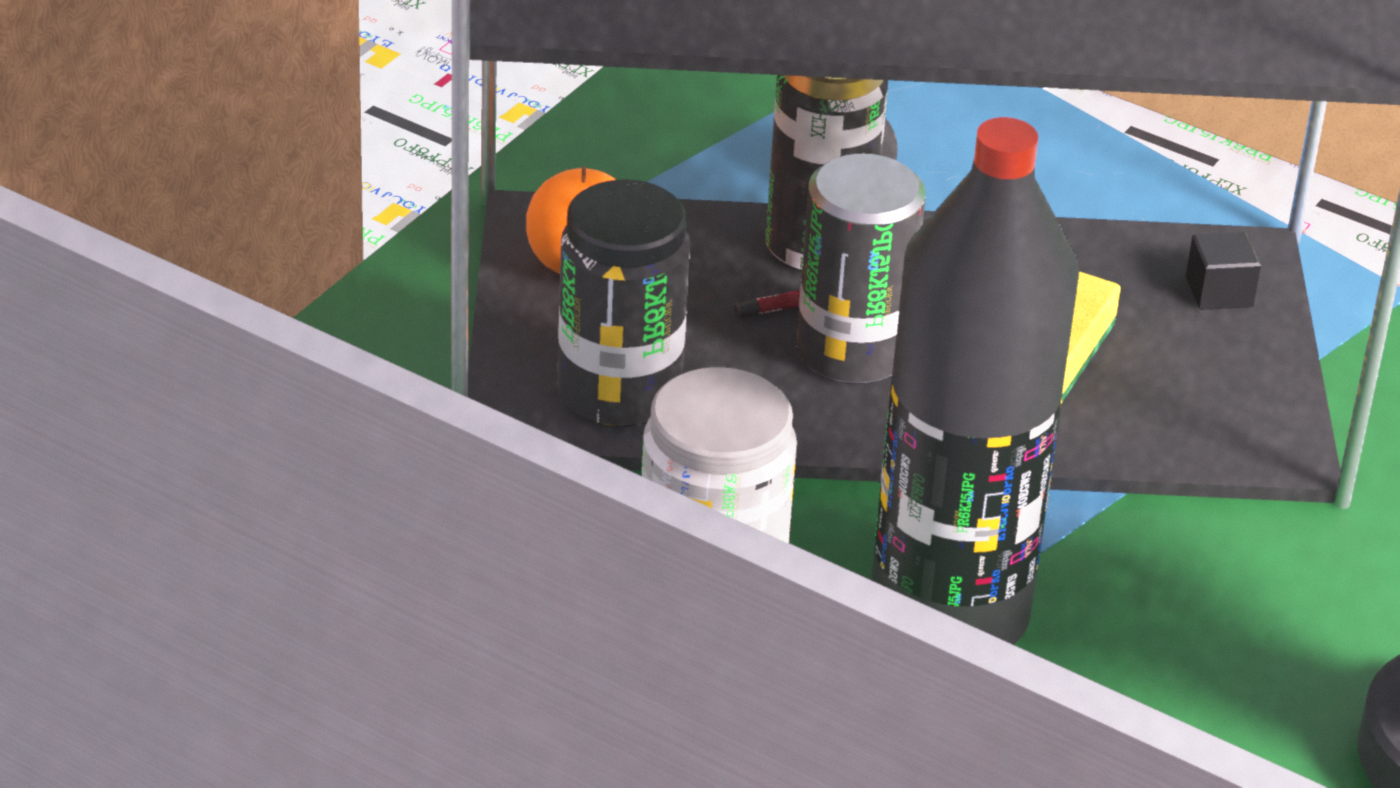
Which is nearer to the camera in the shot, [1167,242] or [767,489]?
[767,489]

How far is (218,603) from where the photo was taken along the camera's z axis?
1.78 metres

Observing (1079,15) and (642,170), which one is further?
(642,170)

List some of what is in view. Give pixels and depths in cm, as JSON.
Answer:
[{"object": "block", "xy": [1223, 270], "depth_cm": 209.6}, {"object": "bottle", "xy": [977, 392], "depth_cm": 176.6}]

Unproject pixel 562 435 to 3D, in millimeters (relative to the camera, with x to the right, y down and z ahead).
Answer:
(-78, 23, 1997)

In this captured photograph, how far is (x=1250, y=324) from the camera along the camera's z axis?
2106 millimetres

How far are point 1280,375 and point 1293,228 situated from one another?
145 millimetres

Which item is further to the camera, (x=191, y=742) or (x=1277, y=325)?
(x=1277, y=325)

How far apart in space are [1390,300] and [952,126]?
17.37 inches

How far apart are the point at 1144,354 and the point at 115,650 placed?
630 millimetres

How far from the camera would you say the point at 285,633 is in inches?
69.43

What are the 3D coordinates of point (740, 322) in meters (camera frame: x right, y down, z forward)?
(0.024, -0.042, 2.085)

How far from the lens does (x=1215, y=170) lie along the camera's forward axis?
357.7 cm

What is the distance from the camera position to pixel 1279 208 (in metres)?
3.53

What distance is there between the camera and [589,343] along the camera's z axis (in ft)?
6.45

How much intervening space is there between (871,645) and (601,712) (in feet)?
0.59

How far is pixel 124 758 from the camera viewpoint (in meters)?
1.91

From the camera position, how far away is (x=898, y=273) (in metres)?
2.00
